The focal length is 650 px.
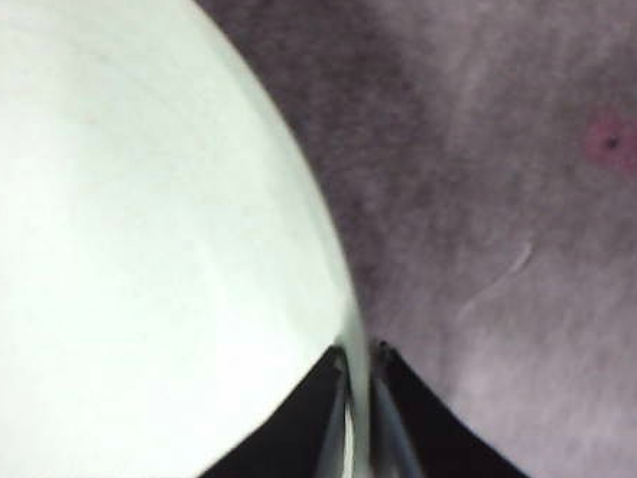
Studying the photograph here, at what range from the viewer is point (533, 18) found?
0.118 meters

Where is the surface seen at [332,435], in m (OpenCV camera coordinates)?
(0.002, 0.029, 0.095)

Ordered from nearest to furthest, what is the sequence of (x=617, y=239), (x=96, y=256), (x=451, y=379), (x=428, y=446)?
(x=428, y=446) → (x=617, y=239) → (x=451, y=379) → (x=96, y=256)

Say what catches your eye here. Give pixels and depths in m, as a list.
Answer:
- green plate (83, 226): 0.164 m

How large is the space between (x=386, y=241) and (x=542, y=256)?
0.033 m

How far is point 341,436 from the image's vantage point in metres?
0.106

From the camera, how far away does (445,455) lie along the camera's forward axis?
8.8 cm

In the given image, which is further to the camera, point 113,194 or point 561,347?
point 113,194

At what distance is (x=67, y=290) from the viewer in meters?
0.172

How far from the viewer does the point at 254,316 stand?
154 mm

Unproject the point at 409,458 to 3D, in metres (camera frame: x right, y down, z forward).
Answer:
(0.012, 0.029, 0.087)

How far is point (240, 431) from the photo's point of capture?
6.37 inches

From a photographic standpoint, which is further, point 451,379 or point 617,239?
point 451,379

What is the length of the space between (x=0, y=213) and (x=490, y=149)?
122mm

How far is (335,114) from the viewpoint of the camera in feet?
0.447

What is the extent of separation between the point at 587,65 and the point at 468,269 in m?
0.047

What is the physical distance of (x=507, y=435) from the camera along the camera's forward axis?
5.72 inches

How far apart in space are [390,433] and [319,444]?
12 mm
